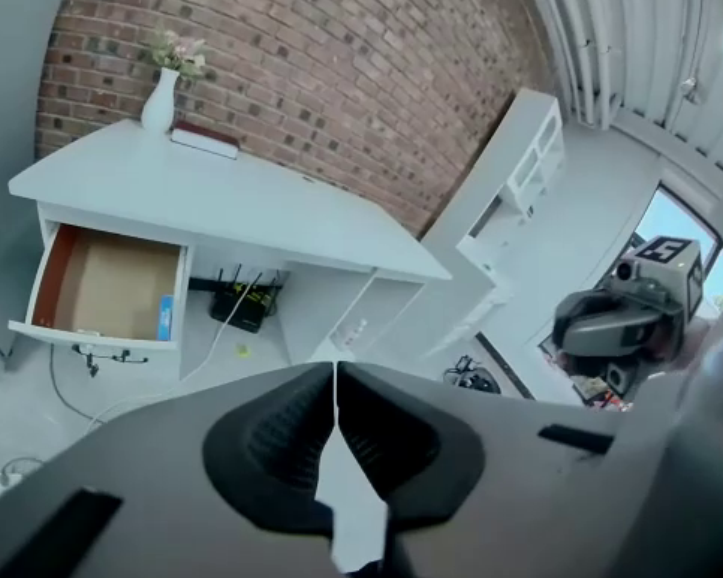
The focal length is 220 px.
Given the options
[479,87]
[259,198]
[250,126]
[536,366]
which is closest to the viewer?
[259,198]

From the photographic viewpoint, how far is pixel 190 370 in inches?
33.15

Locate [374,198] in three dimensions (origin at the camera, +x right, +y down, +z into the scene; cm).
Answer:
(9.3, -57.1, 137.3)

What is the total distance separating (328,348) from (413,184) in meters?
1.199

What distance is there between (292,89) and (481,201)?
4.651ft

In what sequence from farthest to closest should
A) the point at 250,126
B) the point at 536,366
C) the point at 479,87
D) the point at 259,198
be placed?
1. the point at 536,366
2. the point at 479,87
3. the point at 250,126
4. the point at 259,198

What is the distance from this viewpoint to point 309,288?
1.117 metres

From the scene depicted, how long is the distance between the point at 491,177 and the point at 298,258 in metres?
1.592

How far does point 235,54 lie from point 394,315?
1.332 m

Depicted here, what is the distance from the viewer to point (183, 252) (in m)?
0.416

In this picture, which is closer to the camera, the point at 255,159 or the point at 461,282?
the point at 255,159

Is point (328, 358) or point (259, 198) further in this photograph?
point (328, 358)

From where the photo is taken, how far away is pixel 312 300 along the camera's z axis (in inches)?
42.70

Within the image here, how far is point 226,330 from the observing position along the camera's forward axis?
1091 millimetres

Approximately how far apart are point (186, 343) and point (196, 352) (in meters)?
0.068

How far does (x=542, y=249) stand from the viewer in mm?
2293

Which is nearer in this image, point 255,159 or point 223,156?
point 223,156

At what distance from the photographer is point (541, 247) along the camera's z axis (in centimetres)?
230.2

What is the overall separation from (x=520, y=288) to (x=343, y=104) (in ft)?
8.864

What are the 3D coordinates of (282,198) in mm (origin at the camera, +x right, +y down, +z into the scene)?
(-248, -283, 651)

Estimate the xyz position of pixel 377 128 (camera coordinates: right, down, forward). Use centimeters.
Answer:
(10.6, -84.2, 102.7)

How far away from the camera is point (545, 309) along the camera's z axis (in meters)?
2.327

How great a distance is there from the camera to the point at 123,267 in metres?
0.398
